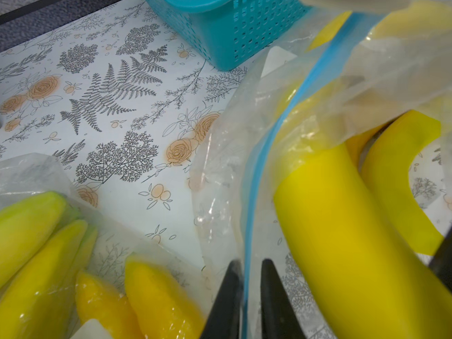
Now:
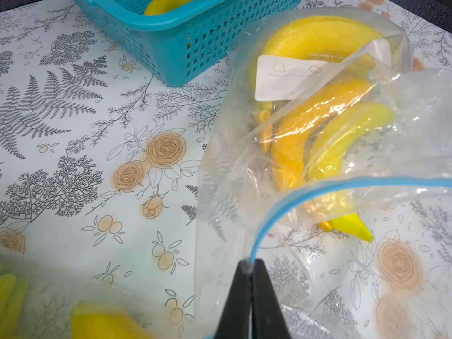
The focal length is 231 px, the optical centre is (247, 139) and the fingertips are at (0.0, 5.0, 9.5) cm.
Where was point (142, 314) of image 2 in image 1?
[182, 274]
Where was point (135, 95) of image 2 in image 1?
[189, 79]
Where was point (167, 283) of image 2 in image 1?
[204, 250]
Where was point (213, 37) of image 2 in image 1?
[261, 19]
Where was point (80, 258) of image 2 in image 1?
[136, 217]
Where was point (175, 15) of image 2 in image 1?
out of view
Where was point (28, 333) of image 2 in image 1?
[95, 271]
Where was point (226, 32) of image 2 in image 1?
[274, 14]
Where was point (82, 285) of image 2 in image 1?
[135, 240]
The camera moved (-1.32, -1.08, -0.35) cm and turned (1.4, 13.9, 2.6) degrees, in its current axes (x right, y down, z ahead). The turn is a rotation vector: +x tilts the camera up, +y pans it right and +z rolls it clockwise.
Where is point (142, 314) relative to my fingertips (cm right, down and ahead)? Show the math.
Match in image 1: (182, 274)
Lens distortion: small
Without the rotation = (182, 274) rotated by (-1.4, -13.9, -2.6) degrees = (122, 301)
Shift in x = 122 - 142 = -20 px
Pixels from centre = 122 - 247 = -125 px
Depth = (focal length * move right - pixels from centre * move ahead) / shift = (231 * (-1.32) - (-125) * (-0.35)) / (-20) = (-304.92 - 43.75) / (-20) = -348.67 / (-20) = 17.4 cm
Right of the camera: about -7.9 cm
Down from the camera: about 12.3 cm
Offset = (right, down, depth) - fingertips = (-7.9, 12.3, 17.4) - (0.0, 5.0, 9.5) = (-7.9, 7.3, 7.9) cm
Between the fingers? no
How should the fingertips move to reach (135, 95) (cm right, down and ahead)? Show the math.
Match in image 1: (189, 79)
Lens distortion: small
Without the rotation = (189, 79) rotated by (-1.4, -13.9, -2.6) degrees = (122, 84)
Shift in x = 122 - 135 = -13 px
Pixels from centre = 122 - 247 = -125 px
Depth = (focal length * move right - pixels from centre * move ahead) / shift = (231 * (-1.32) - (-125) * (-0.35)) / (-13) = (-304.92 - 43.75) / (-13) = -348.67 / (-13) = 26.8 cm
Right of the camera: about -13.0 cm
Down from the camera: about -4.9 cm
Offset = (right, down, depth) - fingertips = (-13.0, -4.9, 26.8) - (0.0, 5.0, 9.5) = (-13.0, -9.9, 17.3) cm
Between the fingers? no
